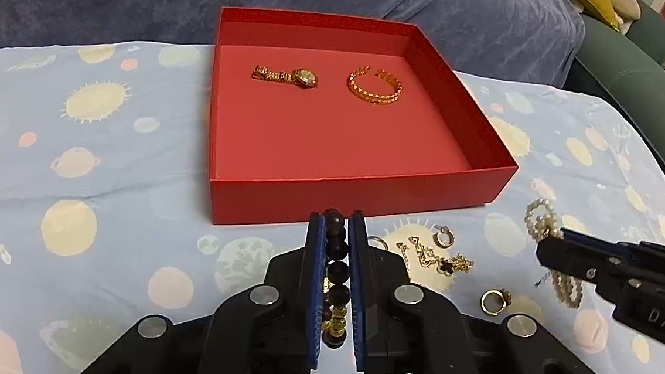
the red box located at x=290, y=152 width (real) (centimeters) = 25.2
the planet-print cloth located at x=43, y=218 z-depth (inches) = 7.5
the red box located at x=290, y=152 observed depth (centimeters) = 30.3
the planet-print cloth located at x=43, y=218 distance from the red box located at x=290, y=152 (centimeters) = 20.9
